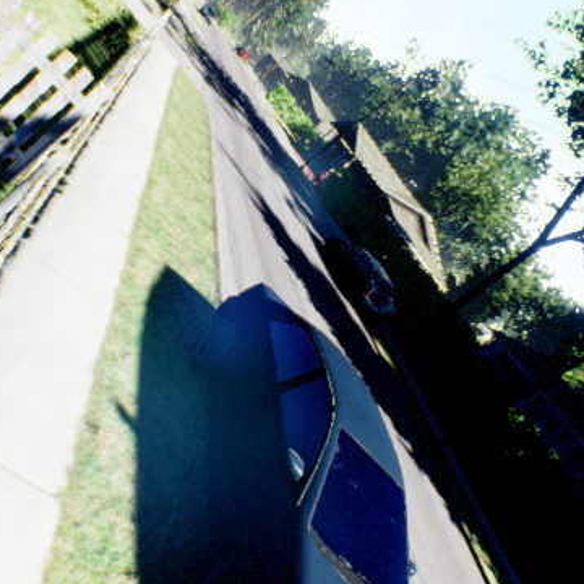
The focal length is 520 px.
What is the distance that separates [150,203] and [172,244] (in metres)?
0.84

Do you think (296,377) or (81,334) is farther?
(296,377)

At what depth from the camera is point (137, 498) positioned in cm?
432

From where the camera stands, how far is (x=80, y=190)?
6563 millimetres

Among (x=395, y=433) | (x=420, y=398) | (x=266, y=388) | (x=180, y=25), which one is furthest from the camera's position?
(x=180, y=25)

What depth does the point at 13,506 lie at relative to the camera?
3357 mm

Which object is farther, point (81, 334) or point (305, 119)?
point (305, 119)

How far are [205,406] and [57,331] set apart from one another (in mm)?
2051

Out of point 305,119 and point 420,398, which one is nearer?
point 420,398

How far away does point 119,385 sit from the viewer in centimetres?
495

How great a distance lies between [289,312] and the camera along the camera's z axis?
6308mm

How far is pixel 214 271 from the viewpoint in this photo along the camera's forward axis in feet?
29.8

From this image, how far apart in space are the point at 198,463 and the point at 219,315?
202 cm

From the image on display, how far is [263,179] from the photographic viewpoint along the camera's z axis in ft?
69.4

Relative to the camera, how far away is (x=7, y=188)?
17.7 ft

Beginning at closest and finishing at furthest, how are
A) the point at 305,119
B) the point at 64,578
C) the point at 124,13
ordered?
the point at 64,578
the point at 124,13
the point at 305,119

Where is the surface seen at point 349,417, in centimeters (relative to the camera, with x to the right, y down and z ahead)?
(53, 115, 506)

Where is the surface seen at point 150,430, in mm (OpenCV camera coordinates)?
(-1335, 1264, 4959)

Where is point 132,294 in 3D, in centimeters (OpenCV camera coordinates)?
(-191, 0, 614)

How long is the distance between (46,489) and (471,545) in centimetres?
1182

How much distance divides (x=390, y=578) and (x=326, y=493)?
108cm

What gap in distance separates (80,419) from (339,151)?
63.5m

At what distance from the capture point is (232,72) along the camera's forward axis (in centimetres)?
4533
